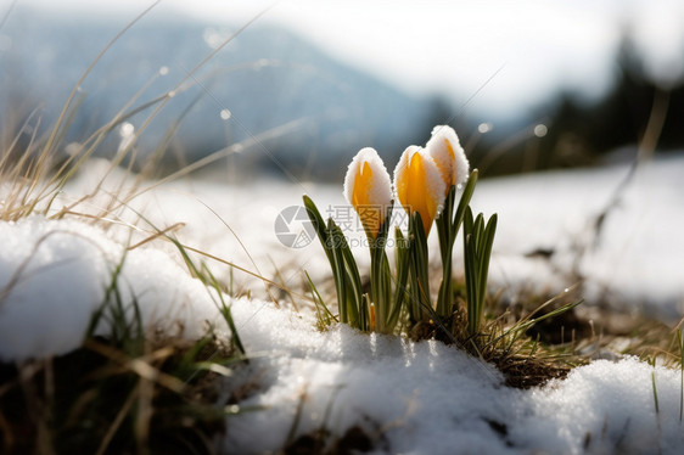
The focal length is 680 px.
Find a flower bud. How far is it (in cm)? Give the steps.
Position in the image: (369, 190)
Edges: (363, 149), (375, 237)
Size in the image = sqrt((375 - 363)**2 + (237 - 149)**2) = 89 px
Physical size ~ 3.4 cm
Depth = focal length * physical size / size in the image = 680 * 3.4 / 89 = 26.0 cm
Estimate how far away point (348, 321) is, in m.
0.28
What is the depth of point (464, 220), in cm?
27.4
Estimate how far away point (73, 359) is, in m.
0.22
